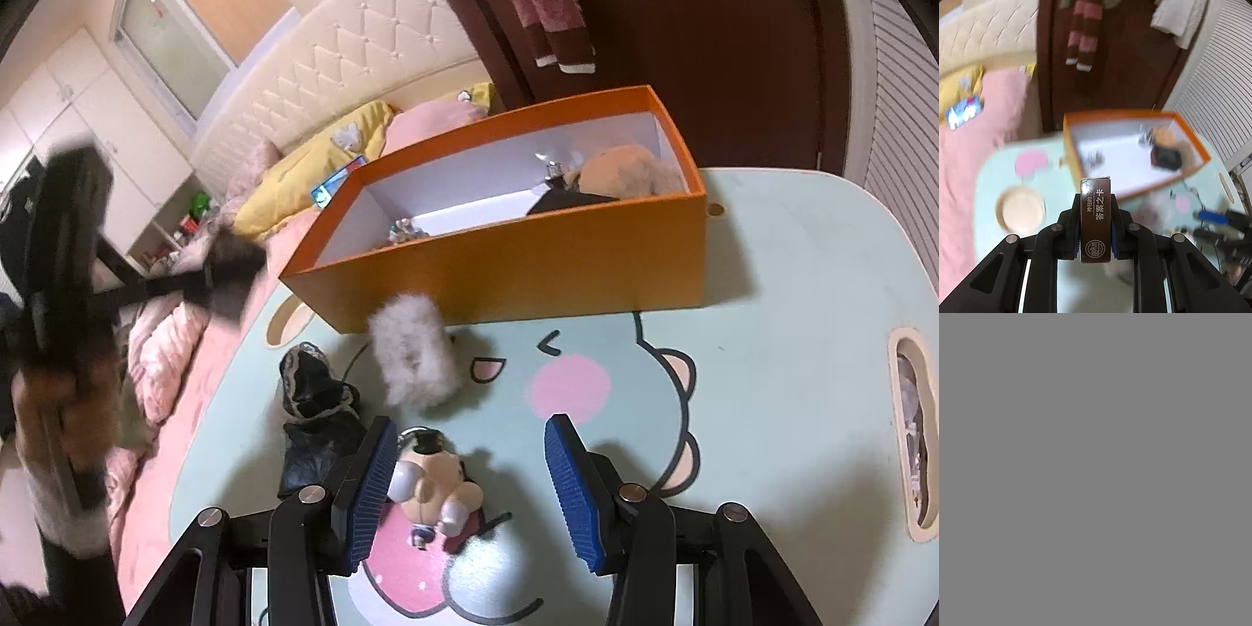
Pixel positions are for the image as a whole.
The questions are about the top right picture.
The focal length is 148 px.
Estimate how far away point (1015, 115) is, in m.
0.44
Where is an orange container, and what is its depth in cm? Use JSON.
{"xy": [1194, 142], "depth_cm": 24.6}
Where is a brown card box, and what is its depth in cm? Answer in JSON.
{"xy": [1095, 217], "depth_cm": 8.3}
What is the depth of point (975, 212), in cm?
16.6
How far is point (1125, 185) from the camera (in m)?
0.23
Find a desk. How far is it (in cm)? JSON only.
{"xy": [993, 173], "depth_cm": 21.0}
